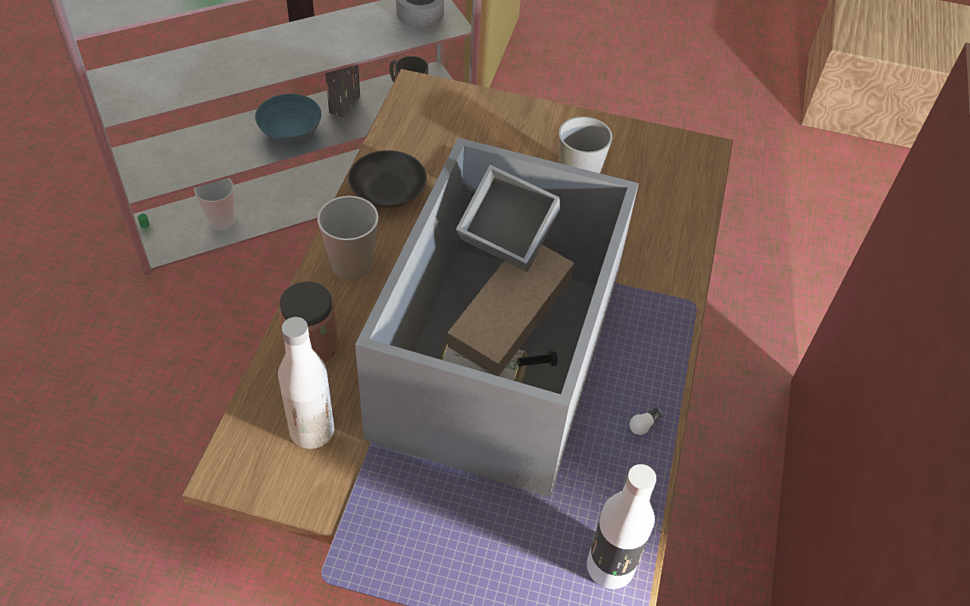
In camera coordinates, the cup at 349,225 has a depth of 151 centimetres.
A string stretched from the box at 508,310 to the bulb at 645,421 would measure 24 centimetres.
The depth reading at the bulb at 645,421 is 135 centimetres.
